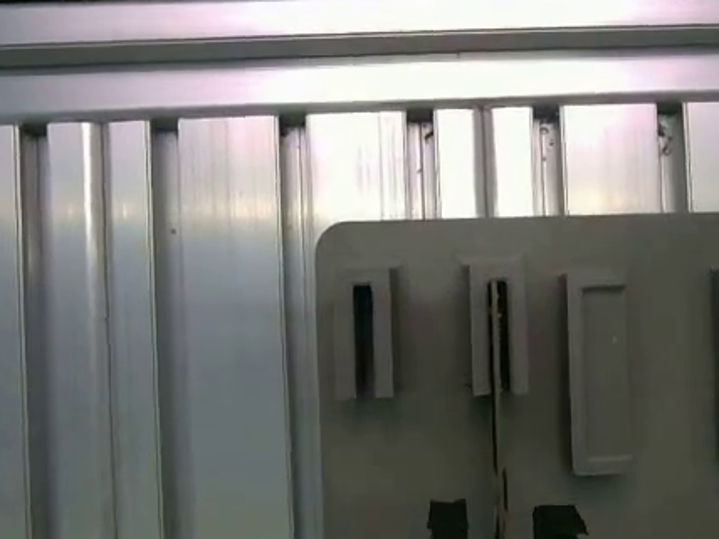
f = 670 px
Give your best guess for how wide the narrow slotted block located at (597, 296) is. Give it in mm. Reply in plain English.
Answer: Edge to edge, the narrow slotted block located at (597, 296) spans 17 millimeters.
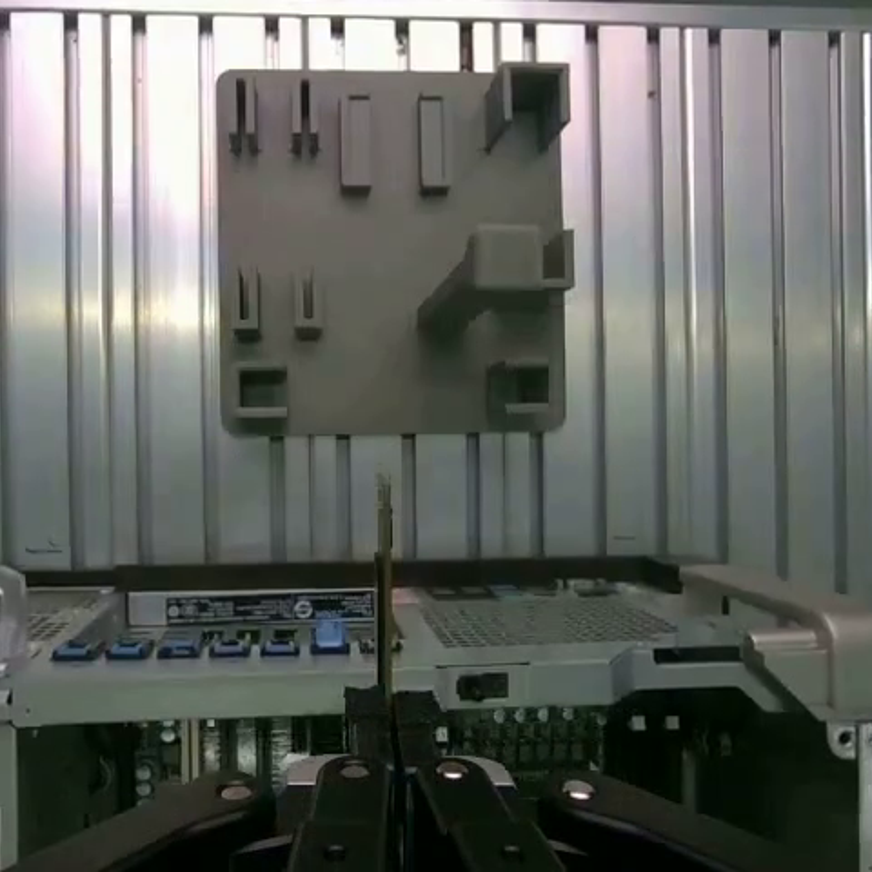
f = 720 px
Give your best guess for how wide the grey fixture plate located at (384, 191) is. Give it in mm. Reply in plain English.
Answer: Edge to edge, the grey fixture plate located at (384, 191) spans 201 millimeters.
